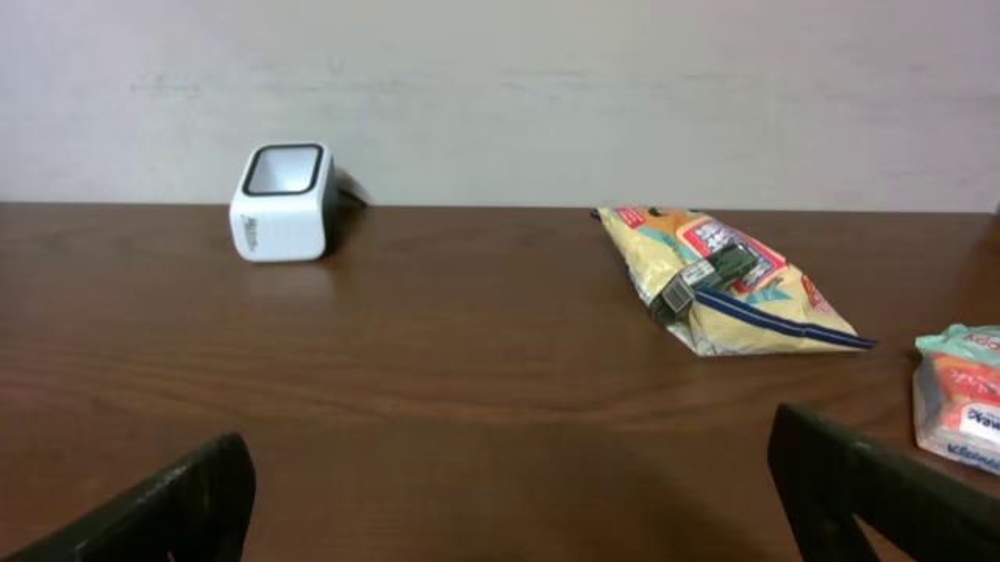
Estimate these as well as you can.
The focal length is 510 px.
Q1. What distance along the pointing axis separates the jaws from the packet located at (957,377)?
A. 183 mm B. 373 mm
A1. A

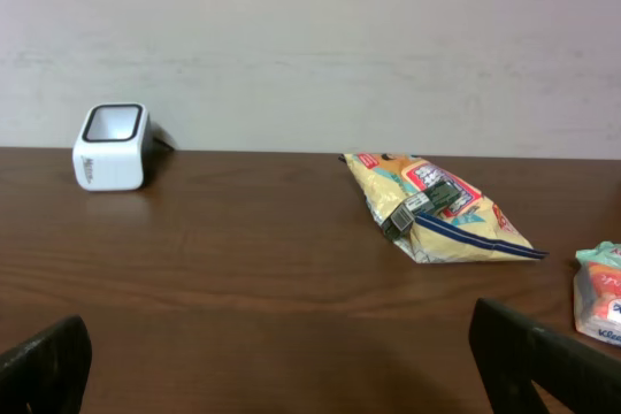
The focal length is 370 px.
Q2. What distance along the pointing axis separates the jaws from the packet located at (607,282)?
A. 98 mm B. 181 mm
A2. B

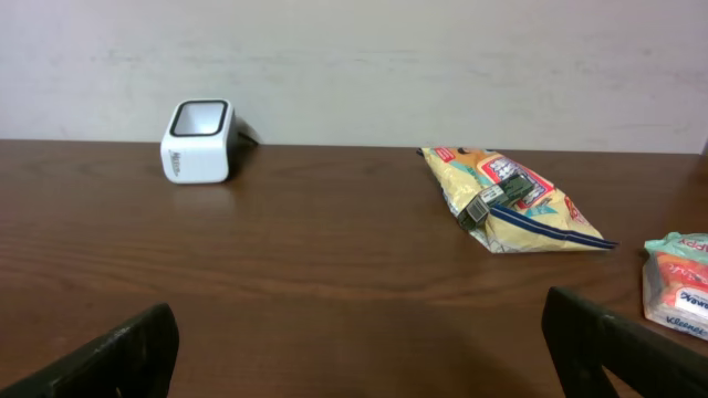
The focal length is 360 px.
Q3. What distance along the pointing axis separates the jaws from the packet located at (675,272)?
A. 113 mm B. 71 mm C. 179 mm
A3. C

